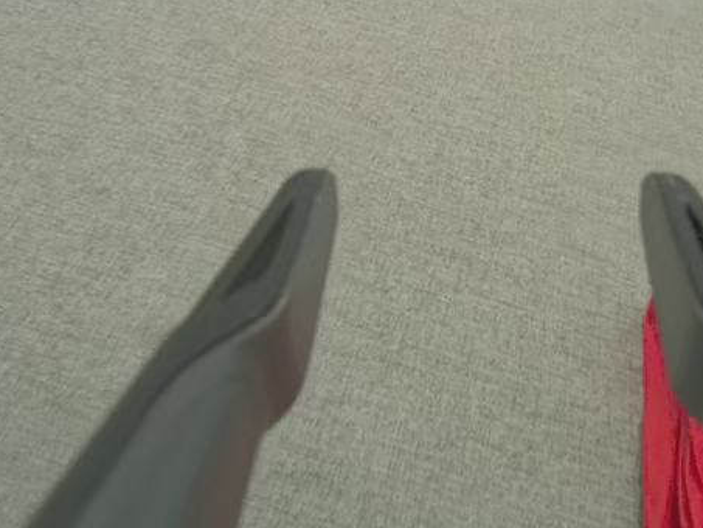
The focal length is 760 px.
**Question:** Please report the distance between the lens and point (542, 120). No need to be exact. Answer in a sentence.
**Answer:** It's 0.28 m away.

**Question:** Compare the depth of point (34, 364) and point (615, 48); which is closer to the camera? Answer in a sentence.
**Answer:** Point (34, 364) is in front.

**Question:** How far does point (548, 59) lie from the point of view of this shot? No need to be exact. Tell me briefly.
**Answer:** About 0.30 m.

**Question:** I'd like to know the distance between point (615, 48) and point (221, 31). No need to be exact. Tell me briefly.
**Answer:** Close to 0.17 m.

